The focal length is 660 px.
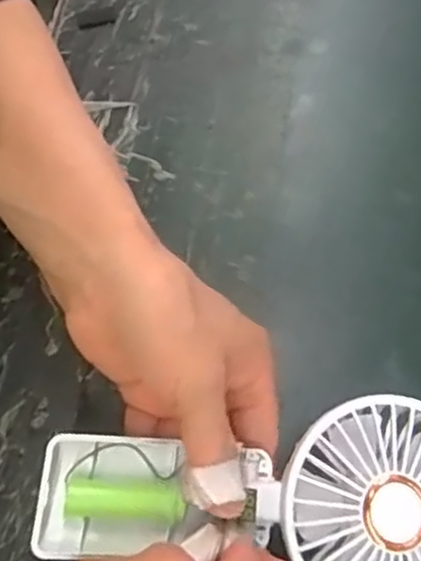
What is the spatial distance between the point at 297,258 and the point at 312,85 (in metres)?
0.103

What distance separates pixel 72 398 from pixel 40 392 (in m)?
0.016

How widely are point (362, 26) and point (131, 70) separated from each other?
13.8 cm

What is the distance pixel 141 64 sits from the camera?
37.2 centimetres

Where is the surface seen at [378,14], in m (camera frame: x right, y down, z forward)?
(0.100, -0.159, 0.365)

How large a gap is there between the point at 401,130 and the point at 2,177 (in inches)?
8.20

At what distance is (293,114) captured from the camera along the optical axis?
14.13 inches

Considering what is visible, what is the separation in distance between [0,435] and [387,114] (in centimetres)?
25.5

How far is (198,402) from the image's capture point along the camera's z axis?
26.3 cm

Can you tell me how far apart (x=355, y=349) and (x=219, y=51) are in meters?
0.186

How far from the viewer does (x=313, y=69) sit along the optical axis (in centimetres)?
36.2

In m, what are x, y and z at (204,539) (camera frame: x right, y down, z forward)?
(-0.001, 0.096, 0.269)

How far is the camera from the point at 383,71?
0.356 meters

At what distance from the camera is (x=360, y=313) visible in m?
0.333

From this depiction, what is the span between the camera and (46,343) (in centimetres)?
34.0

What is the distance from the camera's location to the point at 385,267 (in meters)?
0.336

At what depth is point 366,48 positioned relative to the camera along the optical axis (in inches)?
14.14

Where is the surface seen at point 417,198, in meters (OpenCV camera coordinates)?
(0.113, -0.045, 0.344)
